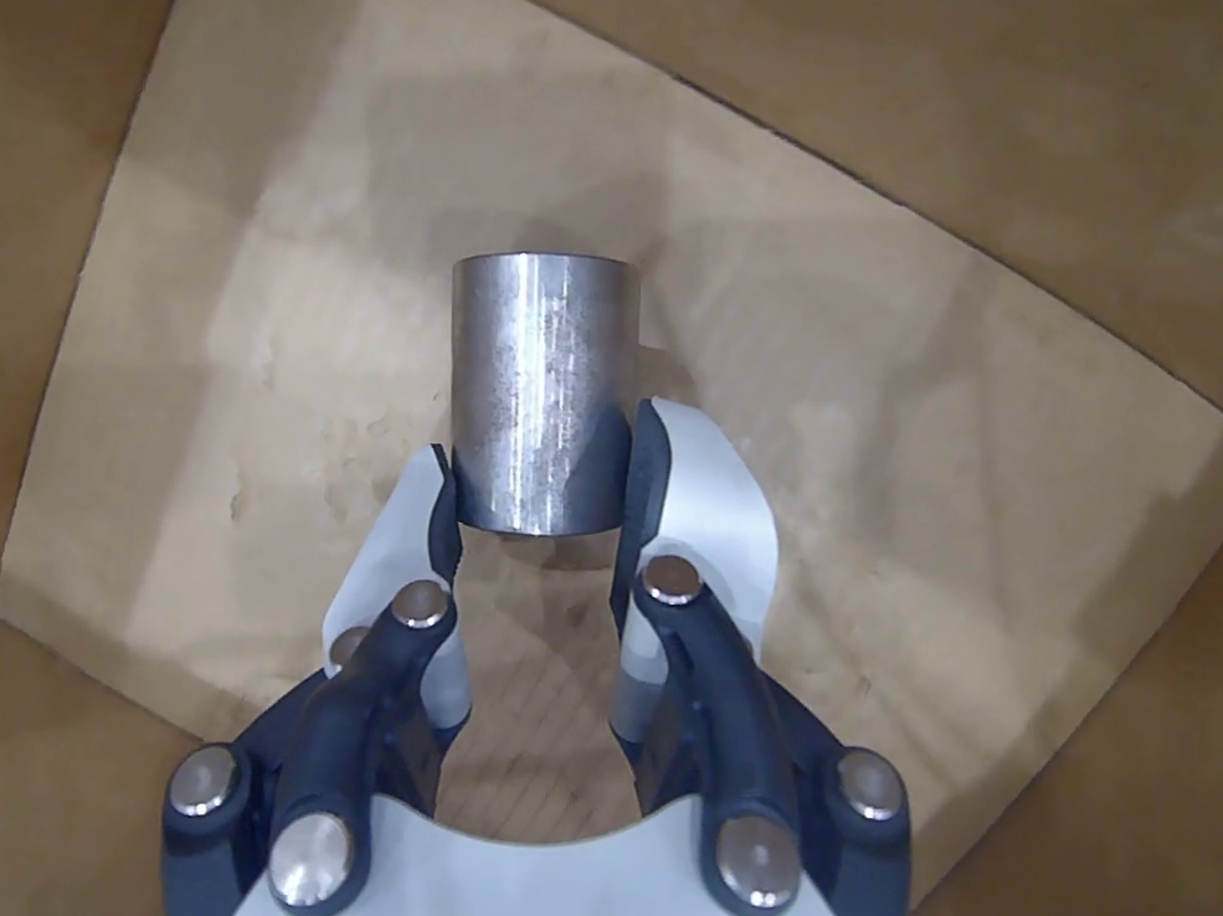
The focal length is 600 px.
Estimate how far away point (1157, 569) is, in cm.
14.2
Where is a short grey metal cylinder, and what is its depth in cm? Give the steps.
Pixel: (545, 329)
Edge pixels: (541, 535), (547, 254)
Apparent span = √((547 - 541)² + (535 - 254)²) = 281 px
True span ≈ 4.9 cm
Depth = focal length × true span / apparent span = 600 × 4.9 / 281 = 10.5 cm
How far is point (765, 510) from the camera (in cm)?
9.5
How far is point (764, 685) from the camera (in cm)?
7.5
